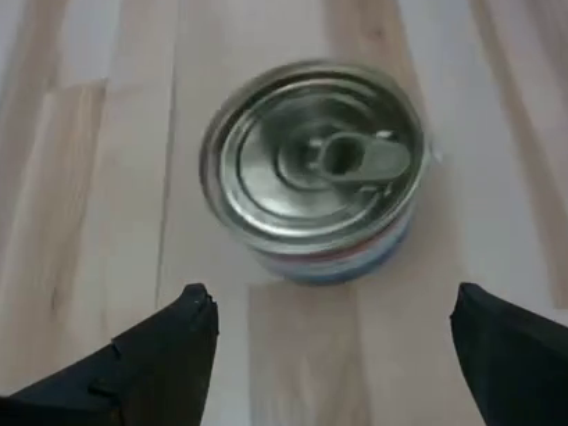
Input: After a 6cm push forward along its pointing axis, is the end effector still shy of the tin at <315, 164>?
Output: Yep.
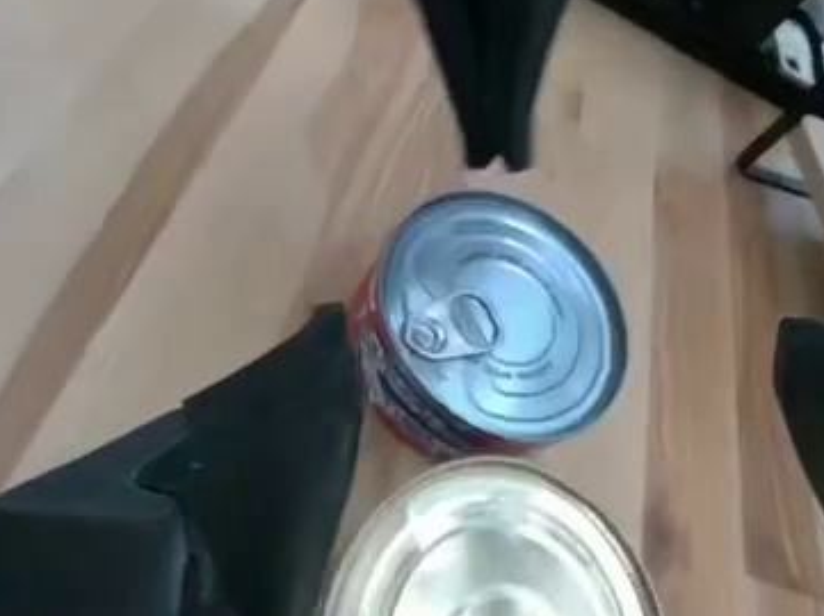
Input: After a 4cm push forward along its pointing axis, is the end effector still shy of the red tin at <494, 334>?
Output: Yep.
